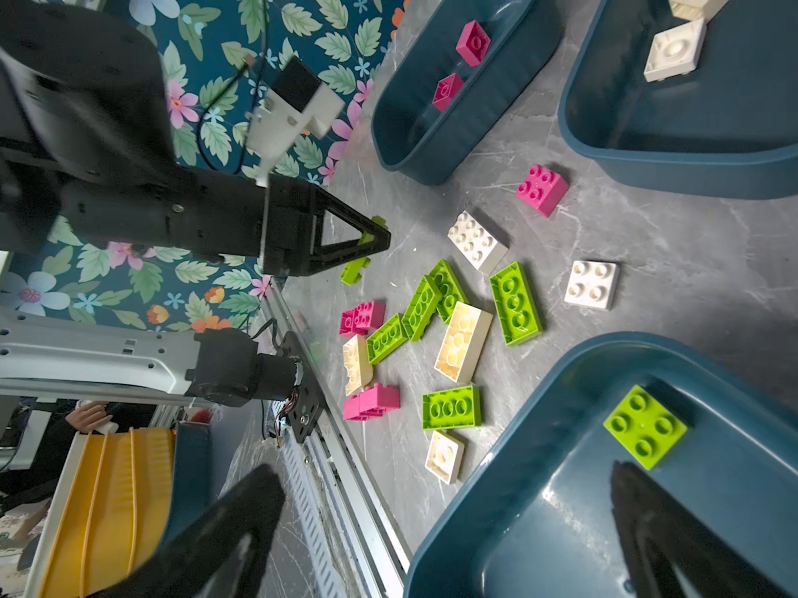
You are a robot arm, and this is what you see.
Q1. Seen from the camera, does the pink brick seen at (544, 188) appear closer or farther than the square green brick seen at (641, 422)?
A1. Farther.

Q2. Quick check: is the square green brick seen at (641, 422) left or right of the hand in the frame?
A2. Right.

Q3. For avoiding the pink brick seen at (544, 188), which lateral direction is correct for the gripper?
A3. Left.

Q4. Which vertical direction, in this photo, should the gripper move to put distance between itself and the pink brick seen at (544, 188)?
A4. Down.

